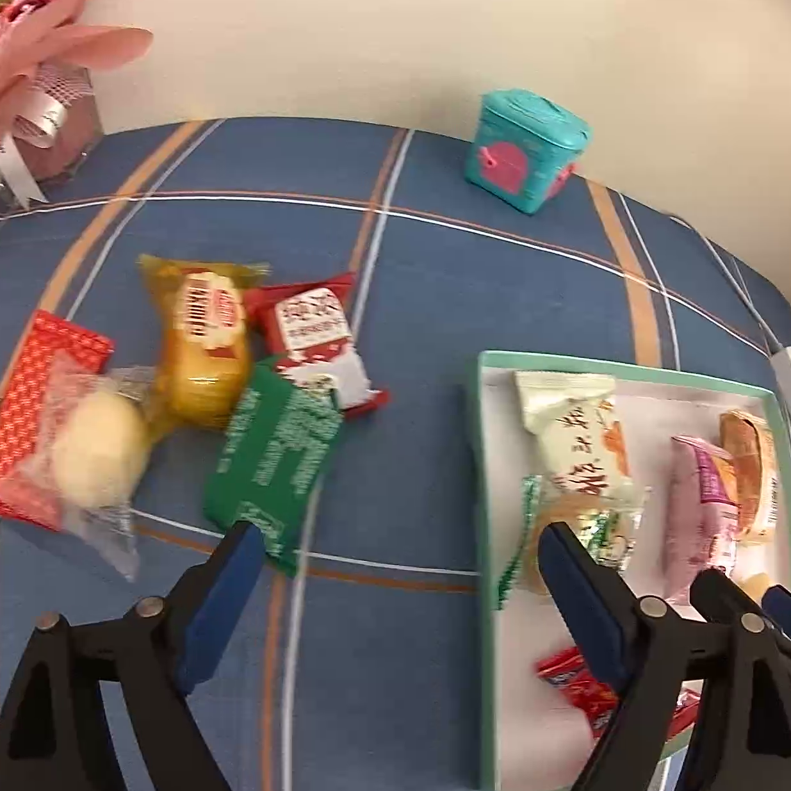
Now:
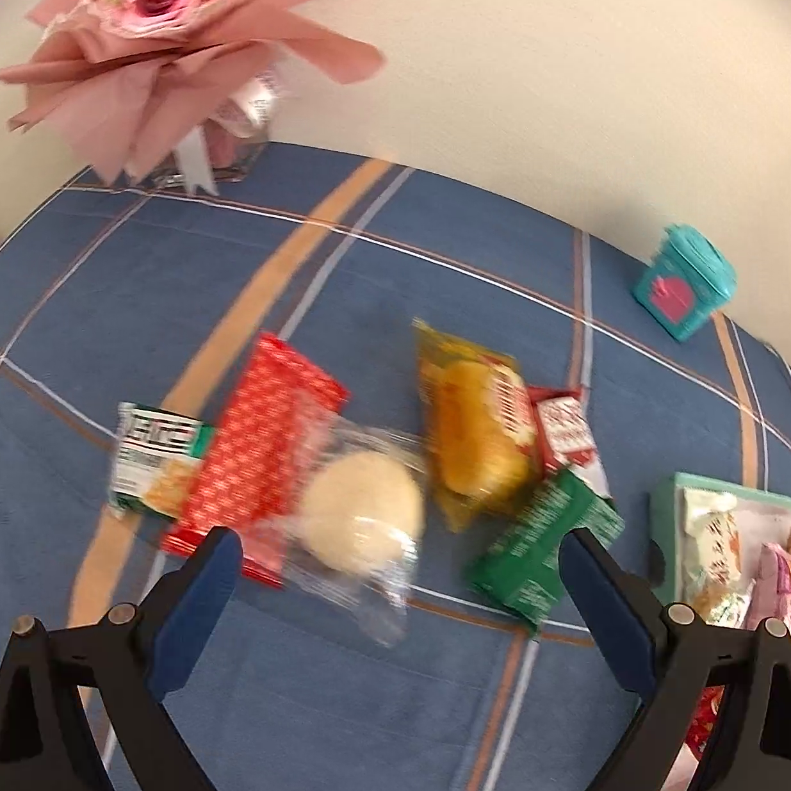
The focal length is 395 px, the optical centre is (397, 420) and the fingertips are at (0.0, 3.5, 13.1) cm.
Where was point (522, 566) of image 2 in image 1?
[233, 485]
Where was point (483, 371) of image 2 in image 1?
[179, 283]
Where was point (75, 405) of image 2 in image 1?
out of view
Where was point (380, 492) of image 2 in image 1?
[87, 424]
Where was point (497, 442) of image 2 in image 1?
[181, 350]
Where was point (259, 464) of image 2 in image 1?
[30, 423]
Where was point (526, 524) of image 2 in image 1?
[225, 435]
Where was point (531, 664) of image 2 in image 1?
[301, 607]
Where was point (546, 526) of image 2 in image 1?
[241, 433]
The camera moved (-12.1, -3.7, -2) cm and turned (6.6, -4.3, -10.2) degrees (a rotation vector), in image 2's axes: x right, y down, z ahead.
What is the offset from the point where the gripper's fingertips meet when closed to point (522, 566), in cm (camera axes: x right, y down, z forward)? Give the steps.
Match in image 1: (233, 485)
Lens distortion: too large to triangulate
Estimated depth ~ 17.1 cm
Right of the camera ~ 5.9 cm
Down from the camera ~ 6.9 cm
From the fingertips = (right, down, depth) - fingertips = (5.9, 6.9, 17.1) - (0.0, 3.5, 13.1) = (5.9, 3.4, 4.0) cm
Between the fingers? no
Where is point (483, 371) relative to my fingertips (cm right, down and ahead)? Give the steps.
Match in image 1: (179, 283)
Lens distortion: too large to triangulate
Estimated depth ~ 19.1 cm
Right of the camera = (x - centre x) * depth / focal length = (483 - 397) * 19.1 / 395 = 4.2 cm
Down from the camera = (y - centre y) * depth / focal length = (371 - 420) * 19.1 / 395 = -2.4 cm
From the fingertips = (right, down, depth) - fingertips = (4.2, -2.4, 19.1) - (0.0, 3.5, 13.1) = (4.2, -5.9, 6.0) cm
Between the fingers? no
